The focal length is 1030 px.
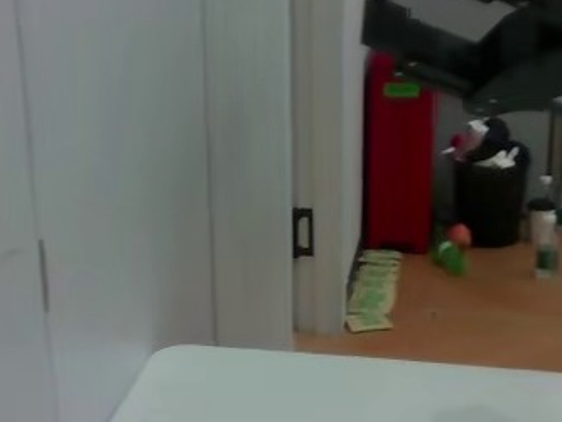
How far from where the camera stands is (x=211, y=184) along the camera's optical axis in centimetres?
95.2

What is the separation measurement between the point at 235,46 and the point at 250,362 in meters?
0.38

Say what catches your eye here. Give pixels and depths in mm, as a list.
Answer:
- black stand (530, 37): 474 mm

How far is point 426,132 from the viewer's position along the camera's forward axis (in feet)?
9.05

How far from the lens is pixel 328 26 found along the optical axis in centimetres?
204.5

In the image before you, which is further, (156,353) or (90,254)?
(156,353)

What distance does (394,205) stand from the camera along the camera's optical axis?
281.7cm

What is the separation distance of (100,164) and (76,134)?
0.05m

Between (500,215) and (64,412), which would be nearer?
(64,412)

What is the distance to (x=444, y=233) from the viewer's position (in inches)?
114.48

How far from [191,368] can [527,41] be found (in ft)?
1.23

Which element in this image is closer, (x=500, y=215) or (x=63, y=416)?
(x=63, y=416)

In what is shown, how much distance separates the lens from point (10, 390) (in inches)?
20.22

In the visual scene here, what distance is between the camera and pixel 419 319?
2.42 m

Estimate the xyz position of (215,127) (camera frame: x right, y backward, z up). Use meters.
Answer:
(-0.061, -0.951, 0.078)

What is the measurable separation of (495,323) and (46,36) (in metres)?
1.98

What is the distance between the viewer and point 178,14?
839 millimetres

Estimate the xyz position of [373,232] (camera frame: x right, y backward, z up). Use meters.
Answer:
(0.251, -2.839, -0.058)
